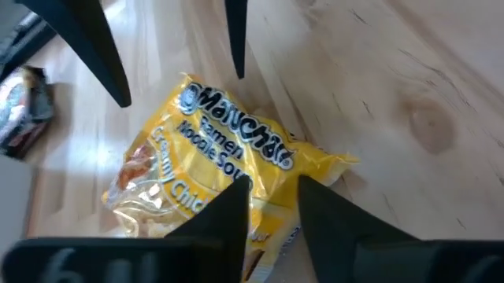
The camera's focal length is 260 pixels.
Input: tcp to the yellow noodle packet along the approach axis, how far
Round it.
Output: 0.04 metres
Input: sideways and vertical correction to aim the gripper at the yellow noodle packet?
A) right by 0.04 metres, up by 0.01 metres
B) left by 0.04 metres, up by 0.01 metres
Output: B
